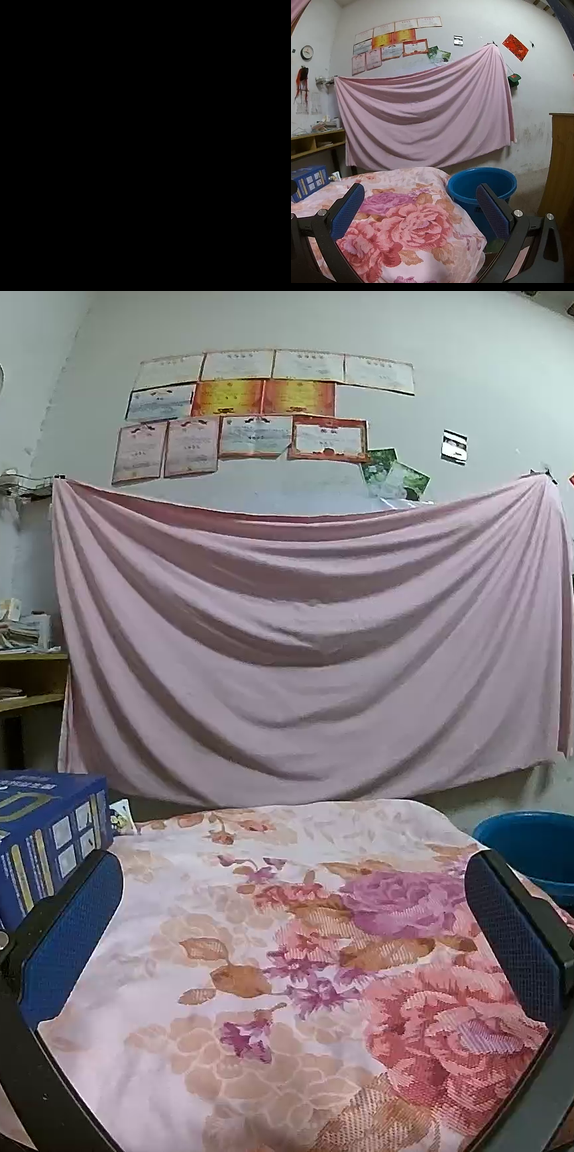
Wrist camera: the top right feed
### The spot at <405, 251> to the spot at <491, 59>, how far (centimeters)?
159.4 centimeters

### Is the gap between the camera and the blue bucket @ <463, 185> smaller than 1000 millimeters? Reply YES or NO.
YES

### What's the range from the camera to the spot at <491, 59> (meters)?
1.143 meters

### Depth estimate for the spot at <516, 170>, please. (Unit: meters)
1.346 meters

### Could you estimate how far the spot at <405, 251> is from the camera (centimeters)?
13.5 centimeters

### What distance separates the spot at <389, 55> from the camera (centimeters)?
120.7 centimeters

